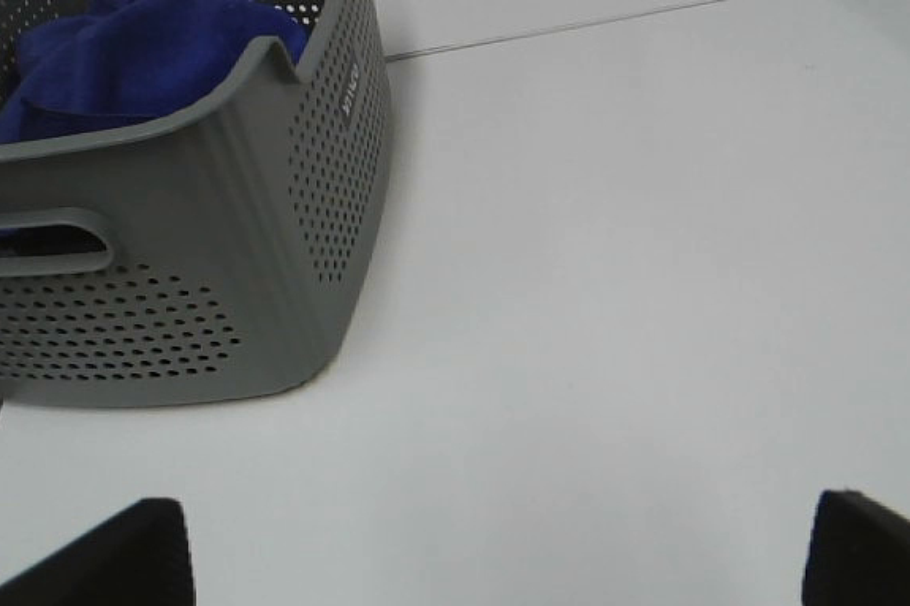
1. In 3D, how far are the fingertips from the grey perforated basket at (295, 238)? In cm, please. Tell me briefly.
The gap is 30.4cm.
